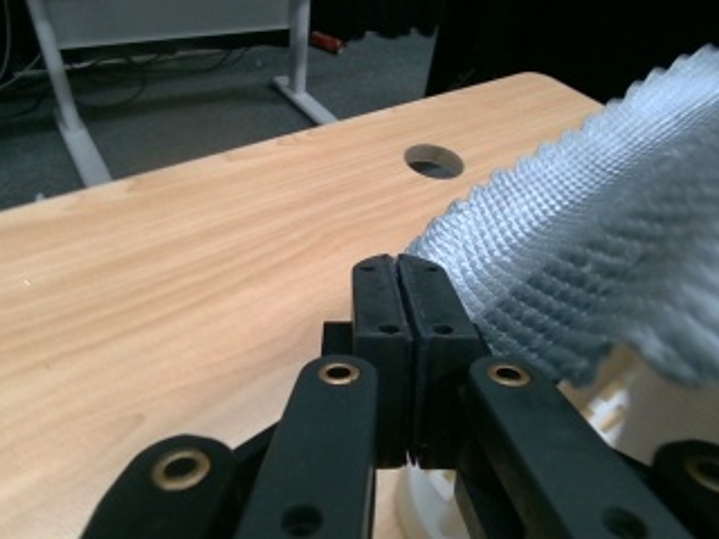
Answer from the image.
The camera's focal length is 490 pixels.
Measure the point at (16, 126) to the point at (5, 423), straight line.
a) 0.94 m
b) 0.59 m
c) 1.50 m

c)

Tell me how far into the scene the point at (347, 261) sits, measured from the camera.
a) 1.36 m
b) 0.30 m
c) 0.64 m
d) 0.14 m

b)

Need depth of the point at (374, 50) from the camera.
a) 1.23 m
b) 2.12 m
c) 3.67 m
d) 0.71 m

b)

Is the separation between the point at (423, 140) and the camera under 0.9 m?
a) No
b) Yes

b)

